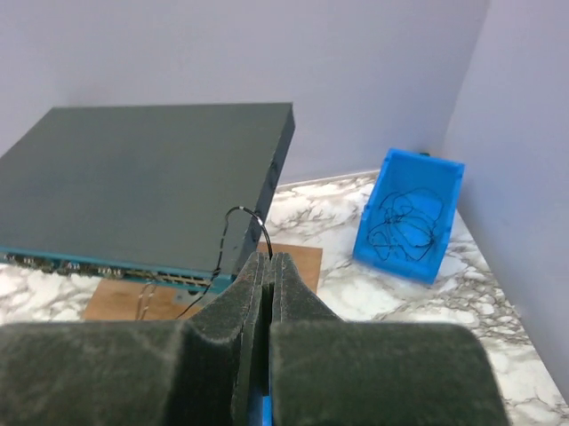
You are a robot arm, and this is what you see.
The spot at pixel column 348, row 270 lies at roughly 69 cm from the camera.
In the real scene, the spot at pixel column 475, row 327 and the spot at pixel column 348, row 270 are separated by 24 cm, point to point.
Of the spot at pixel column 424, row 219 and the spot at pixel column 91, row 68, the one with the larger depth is the spot at pixel column 424, row 219.
